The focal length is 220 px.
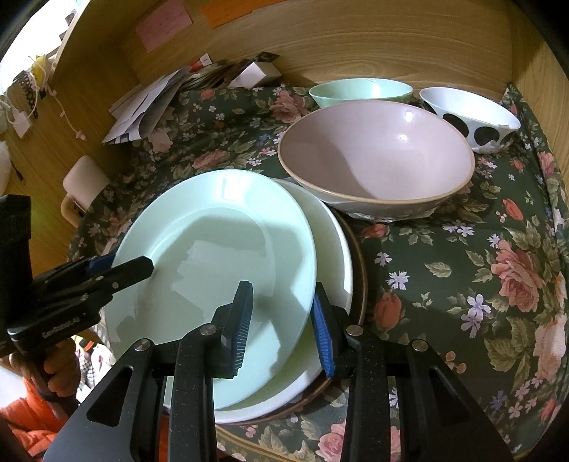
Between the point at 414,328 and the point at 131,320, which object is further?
the point at 131,320

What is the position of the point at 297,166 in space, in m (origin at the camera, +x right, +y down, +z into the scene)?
(0.014, -0.052, 0.161)

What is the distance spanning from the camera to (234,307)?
9.3 centimetres

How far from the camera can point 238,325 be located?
0.083 m

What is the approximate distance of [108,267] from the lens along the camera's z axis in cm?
16.2

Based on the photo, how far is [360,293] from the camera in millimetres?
117

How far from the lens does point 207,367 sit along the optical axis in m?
0.061

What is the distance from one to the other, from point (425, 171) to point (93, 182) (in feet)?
1.607

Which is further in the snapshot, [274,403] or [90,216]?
[90,216]

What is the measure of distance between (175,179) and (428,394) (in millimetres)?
381

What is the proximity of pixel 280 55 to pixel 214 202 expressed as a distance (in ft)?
1.017

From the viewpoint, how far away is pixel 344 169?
19.7 centimetres

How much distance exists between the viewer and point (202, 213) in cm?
18.2

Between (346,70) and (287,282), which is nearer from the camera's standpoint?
(287,282)

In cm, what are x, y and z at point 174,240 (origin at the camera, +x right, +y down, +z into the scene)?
(-9.3, 0.5, 18.1)

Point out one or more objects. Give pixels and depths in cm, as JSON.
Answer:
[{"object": "brown plate", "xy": [359, 270], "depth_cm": 12.4}, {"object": "white plate", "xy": [338, 249], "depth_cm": 13.0}]

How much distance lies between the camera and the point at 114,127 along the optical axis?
1.057ft

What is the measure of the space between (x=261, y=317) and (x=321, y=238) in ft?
0.197
